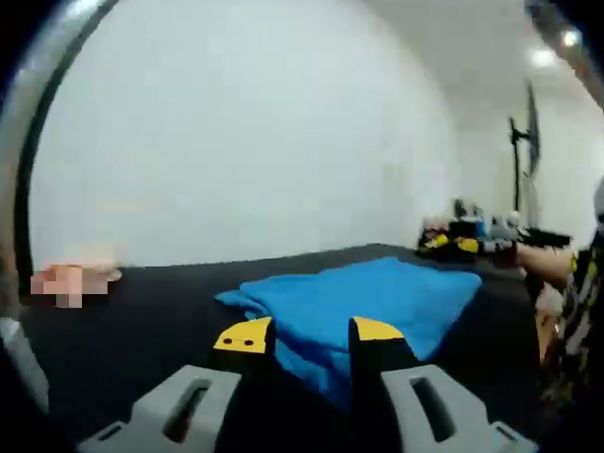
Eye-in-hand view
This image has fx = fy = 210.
Which is the more distant of pixel (467,111) and pixel (351,172)?
I think pixel (467,111).
Say whether pixel (187,112) sits closer to the lens than pixel (406,144) does.
Yes.
As seen in the photo, which lies farther from the camera: pixel (265,91) or pixel (441,172)?
The farther one is pixel (441,172).
So how far away from us is pixel (181,190) in this picture? No need to be exact.
Maybe 18 inches.
What's the 3D distance pixel (351,172) to pixel (406,144)? No need to be exact.
They're about 21 inches apart.
In the actual world, pixel (467,111) is how far from pixel (441,172)? No need to be exact.
Somewhere around 50 inches.
